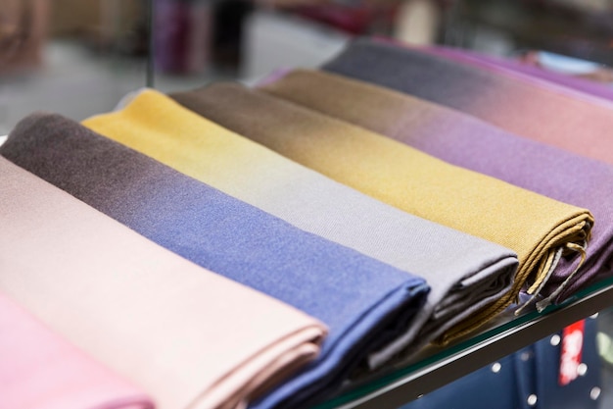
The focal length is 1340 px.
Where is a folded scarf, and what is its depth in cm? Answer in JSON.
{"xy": [323, 211], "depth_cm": 85.6}
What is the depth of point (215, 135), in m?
0.957
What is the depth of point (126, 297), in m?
0.744
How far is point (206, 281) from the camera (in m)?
0.751
